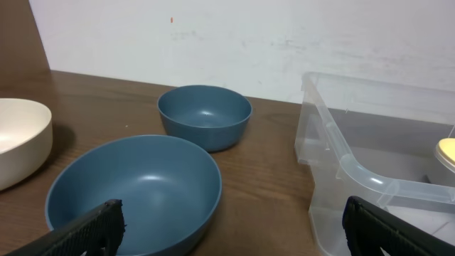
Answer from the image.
Rotating the image by a full turn, which half holds the container at (375, 124), right or left? Answer: Right.
After spinning the image a full circle, would the white bowl at (25, 116) lie left or right of centre? Answer: Left.
Sweeping your eyes across from the left edge, would the container at (375, 124) be seen before or after the midpoint? Answer: After.
